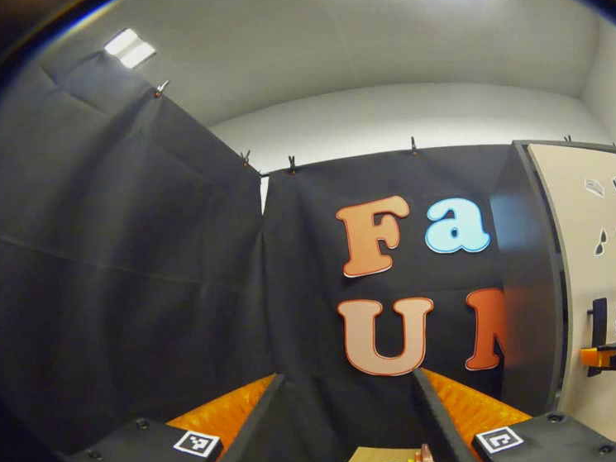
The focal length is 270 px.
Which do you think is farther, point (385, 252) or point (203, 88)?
point (203, 88)

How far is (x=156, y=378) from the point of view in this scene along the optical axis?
458mm

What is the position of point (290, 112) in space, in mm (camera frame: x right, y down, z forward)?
(-194, -1233, 2210)

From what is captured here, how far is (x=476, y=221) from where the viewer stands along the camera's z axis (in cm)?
82.1

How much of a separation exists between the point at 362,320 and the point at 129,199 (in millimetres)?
850

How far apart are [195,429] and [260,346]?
850 millimetres

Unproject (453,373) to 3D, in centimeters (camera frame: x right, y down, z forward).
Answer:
(49.0, 55.6, 68.5)

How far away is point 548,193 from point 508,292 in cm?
38.9

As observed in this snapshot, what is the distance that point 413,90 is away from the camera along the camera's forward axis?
185.3cm

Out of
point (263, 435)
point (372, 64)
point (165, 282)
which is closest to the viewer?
point (263, 435)

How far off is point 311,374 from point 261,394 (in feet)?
3.035

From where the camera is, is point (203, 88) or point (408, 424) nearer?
point (408, 424)

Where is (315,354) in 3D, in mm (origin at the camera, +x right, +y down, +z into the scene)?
(15, 536, 910)

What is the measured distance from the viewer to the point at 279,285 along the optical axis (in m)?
0.959

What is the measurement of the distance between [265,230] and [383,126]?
4.680 ft

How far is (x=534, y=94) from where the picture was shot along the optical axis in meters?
1.325

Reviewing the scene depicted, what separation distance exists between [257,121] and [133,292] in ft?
7.418

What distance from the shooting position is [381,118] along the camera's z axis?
1.884m

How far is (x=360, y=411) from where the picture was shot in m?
0.800

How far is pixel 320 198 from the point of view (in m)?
1.096

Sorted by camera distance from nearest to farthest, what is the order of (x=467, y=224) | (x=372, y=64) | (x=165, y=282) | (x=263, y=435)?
(x=263, y=435)
(x=165, y=282)
(x=467, y=224)
(x=372, y=64)

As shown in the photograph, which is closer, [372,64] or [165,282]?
[165,282]

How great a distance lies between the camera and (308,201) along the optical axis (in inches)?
43.78
